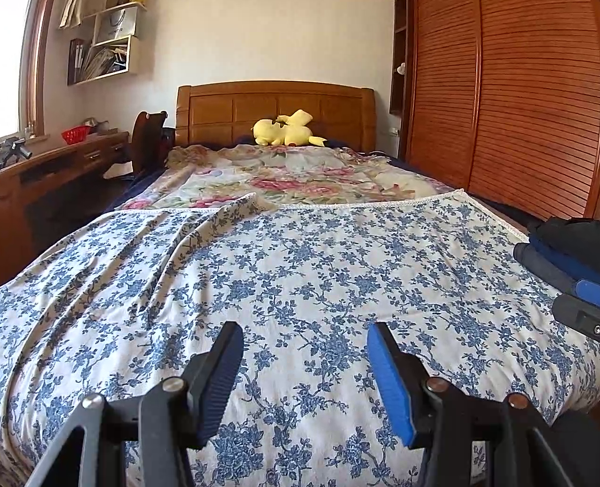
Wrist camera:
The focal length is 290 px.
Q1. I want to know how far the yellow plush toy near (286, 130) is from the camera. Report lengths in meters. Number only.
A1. 1.793

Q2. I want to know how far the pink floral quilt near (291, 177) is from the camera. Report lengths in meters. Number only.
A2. 1.320

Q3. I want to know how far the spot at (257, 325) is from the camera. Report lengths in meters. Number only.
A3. 0.407

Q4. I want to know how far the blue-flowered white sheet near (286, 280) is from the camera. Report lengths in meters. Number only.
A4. 0.526

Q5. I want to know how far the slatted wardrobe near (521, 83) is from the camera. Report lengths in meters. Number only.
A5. 0.741

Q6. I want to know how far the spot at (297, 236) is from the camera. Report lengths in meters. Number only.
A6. 0.713

